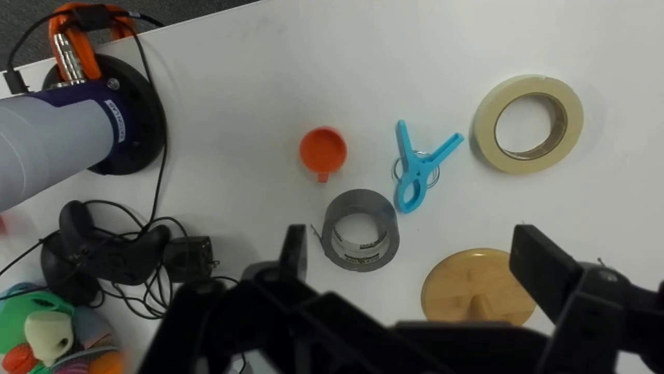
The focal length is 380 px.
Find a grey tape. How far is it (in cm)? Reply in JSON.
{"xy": [358, 257], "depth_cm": 52.5}
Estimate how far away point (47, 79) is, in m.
0.47
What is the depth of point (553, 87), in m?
0.43
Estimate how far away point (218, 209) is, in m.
0.55
